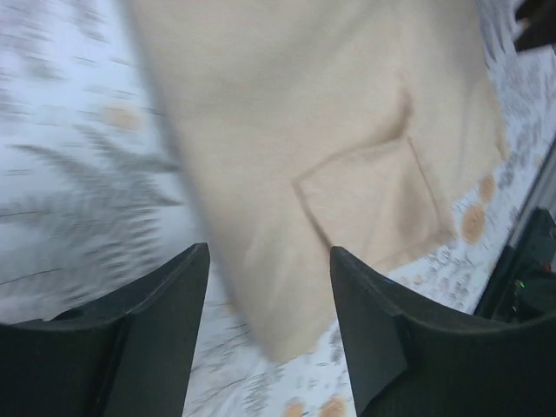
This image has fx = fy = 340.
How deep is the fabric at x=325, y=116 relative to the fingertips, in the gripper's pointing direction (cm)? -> Estimated 11.4 centimeters.
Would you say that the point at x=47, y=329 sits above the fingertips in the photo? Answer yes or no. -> No.
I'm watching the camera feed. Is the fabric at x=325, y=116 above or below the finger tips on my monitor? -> The fabric at x=325, y=116 appears above the finger tips in the photo.
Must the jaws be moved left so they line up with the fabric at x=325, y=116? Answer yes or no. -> no
